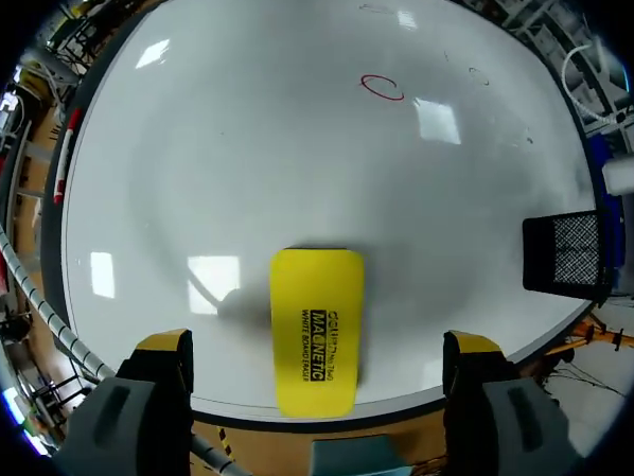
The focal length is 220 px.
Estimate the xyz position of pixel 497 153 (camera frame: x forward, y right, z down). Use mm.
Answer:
(152, 175, -82)

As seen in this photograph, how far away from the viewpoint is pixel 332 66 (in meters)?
0.148

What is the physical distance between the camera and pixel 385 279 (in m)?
0.141

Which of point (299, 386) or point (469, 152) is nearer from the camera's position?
point (299, 386)

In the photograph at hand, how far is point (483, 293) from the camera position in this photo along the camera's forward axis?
14.4cm

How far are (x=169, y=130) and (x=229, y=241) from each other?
4.39 inches

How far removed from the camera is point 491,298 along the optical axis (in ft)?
0.474

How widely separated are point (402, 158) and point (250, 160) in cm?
10.7

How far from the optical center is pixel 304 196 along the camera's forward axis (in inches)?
5.57

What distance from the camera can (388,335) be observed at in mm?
140

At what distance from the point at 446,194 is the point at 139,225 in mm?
239

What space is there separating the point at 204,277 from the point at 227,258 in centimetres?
2.2

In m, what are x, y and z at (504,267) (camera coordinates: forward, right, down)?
(0.146, 0.167, 0.026)

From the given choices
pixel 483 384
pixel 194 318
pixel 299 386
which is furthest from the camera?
pixel 194 318

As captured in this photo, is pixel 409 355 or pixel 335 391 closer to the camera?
pixel 335 391

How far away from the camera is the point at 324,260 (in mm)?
115

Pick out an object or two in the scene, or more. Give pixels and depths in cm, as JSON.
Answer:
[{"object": "eraser", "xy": [316, 329], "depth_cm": 11.2}]

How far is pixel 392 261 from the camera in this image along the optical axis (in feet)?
0.466
